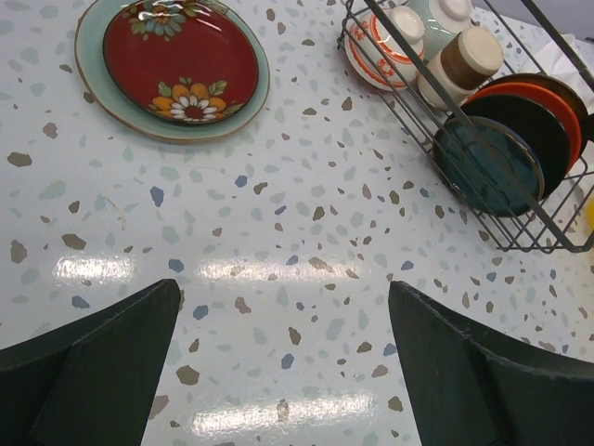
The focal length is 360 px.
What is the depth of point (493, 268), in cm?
49.2
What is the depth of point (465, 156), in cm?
42.1
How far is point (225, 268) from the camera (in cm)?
36.8
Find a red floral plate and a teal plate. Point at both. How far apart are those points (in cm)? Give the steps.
Red floral plate: pixel (176, 56), depth ≈ 39.5 cm
Teal plate: pixel (96, 19), depth ≈ 37.1 cm
Gap across the image ≈ 8.1 cm
Depth gap = 39.5 - 37.1 = 2.4 cm
Straight-line distance = √(gap across the image² + depth gap²) = √(8.1² + 2.4²) = 8.4 cm
